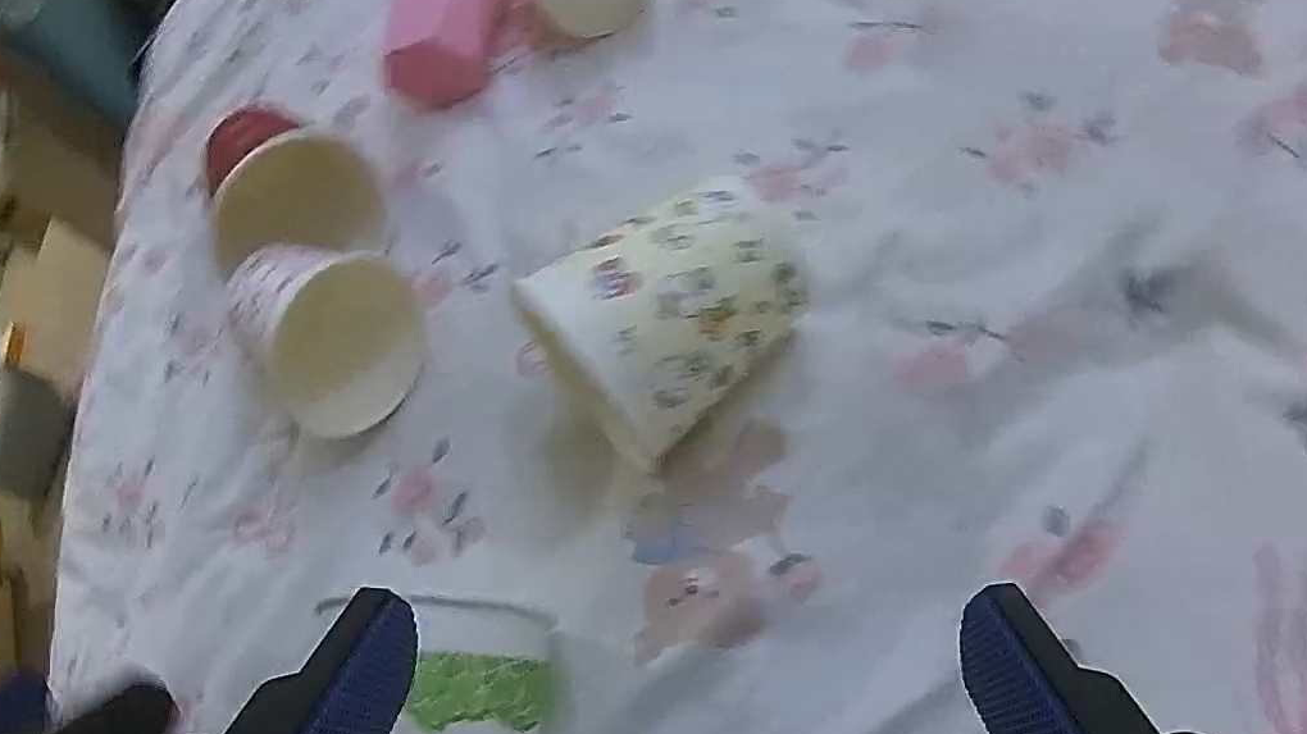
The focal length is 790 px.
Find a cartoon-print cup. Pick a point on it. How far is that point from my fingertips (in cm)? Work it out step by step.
Where the fingertips would meet: pixel (693, 602), depth: about 12.9 cm
Cartoon-print cup: pixel (665, 310), depth: about 20.9 cm
Ahead = object depth - fingertip depth = 20.9 - 12.9 = 8.0 cm
Right of the fingertips: about -0.7 cm
Down from the fingertips: about -5.6 cm
Total distance = sqrt(ahead^2 + right^2 + down^2) = sqrt(8.0^2 + (-0.7)^2 + (-5.6)^2) = 9.8 cm
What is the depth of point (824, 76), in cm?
29.5
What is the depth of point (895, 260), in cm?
25.2
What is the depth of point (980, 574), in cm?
19.9
